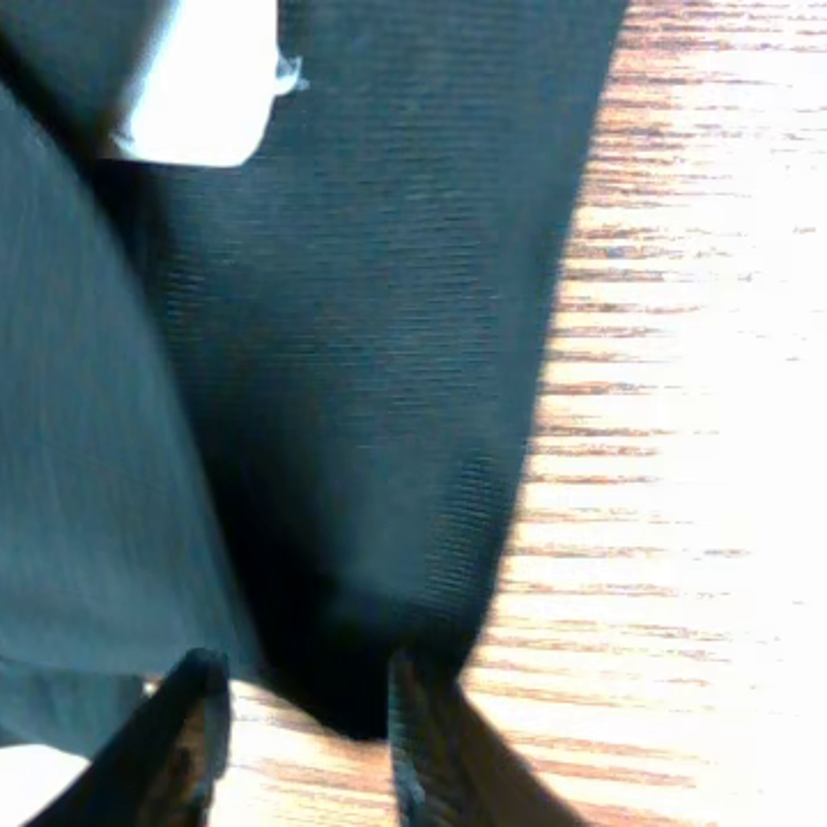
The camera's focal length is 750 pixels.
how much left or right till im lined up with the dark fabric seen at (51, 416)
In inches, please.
About 1.7 in to the left, I think.
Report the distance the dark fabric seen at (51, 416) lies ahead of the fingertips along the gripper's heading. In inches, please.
1.7 in ahead.
